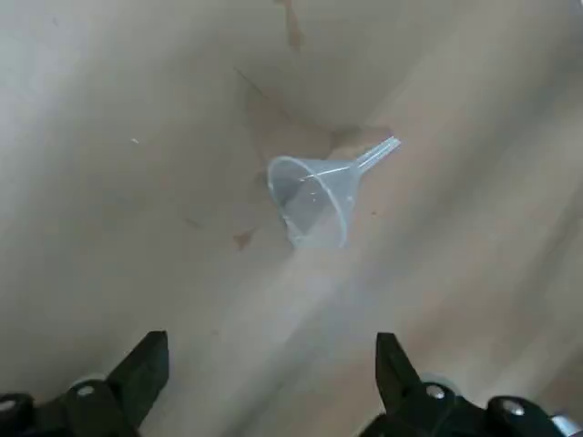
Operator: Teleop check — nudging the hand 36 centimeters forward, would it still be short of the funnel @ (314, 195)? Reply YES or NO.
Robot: NO
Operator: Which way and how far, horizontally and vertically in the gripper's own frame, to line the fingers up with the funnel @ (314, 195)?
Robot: Right by 0.026 meters, up by 0.054 meters
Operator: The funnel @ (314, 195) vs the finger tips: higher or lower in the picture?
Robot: Higher
